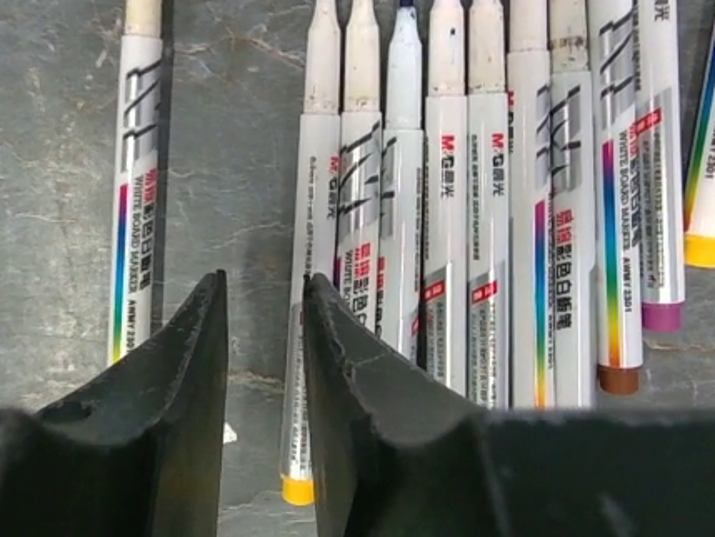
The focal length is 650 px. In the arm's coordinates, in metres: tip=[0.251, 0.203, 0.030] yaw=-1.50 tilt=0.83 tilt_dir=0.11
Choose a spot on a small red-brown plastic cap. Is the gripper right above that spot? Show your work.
Small red-brown plastic cap: at (615, 379)
Spot straight below the gripper: (269, 282)
Offset right in the image ≈ 0.088 m
Offset up in the image ≈ -0.023 m
Image right, in the arm's axes = (cos(yaw), sin(yaw)) = (cos(-1.50), sin(-1.50)) = (0.071, -0.997)
Image up, in the arm's axes = (-sin(yaw), cos(yaw)) = (0.997, 0.071)
Move = offset right * image right + offset up * image up = 0.088 * (0.071, -0.997) + (-0.023) * (0.997, 0.071) = (-0.017, -0.089) m
Target = tip + move = (0.251, 0.203) + (-0.017, -0.089) = (0.234, 0.114) m
Length of the move = sqrt((-0.017)^2 + (-0.089)^2) = 0.091 m
Lined up (within 0.02 m)? 0.091 >= 0.02, so no
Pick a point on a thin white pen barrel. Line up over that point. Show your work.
Thin white pen barrel: at (360, 127)
Spot straight below the gripper: (269, 282)
Offset right in the image ≈ 0.023 m
Offset up in the image ≈ 0.038 m
Image right, in the arm's axes = (cos(yaw), sin(yaw)) = (cos(-1.50), sin(-1.50)) = (0.071, -0.997)
Image up, in the arm's axes = (-sin(yaw), cos(yaw)) = (0.997, 0.071)
Move = offset right * image right + offset up * image up = 0.023 * (0.071, -0.997) + 0.038 * (0.997, 0.071) = (0.040, -0.020) m
Target = tip + move = (0.251, 0.203) + (0.040, -0.020) = (0.291, 0.183) m
Length of the move = sqrt(0.040^2 + (-0.020)^2) = 0.045 m
Lined up before moving (within 0.02 m)? 0.045 >= 0.02, so no
